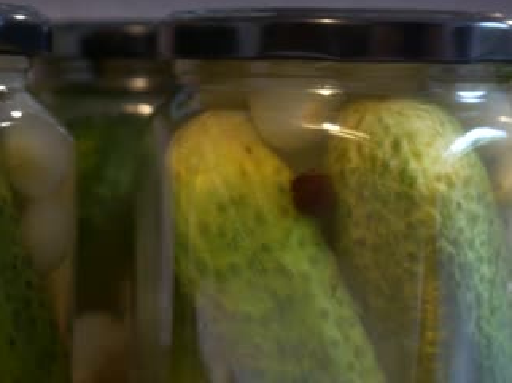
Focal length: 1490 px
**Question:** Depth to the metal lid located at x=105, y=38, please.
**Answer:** The depth is 42.9 cm.

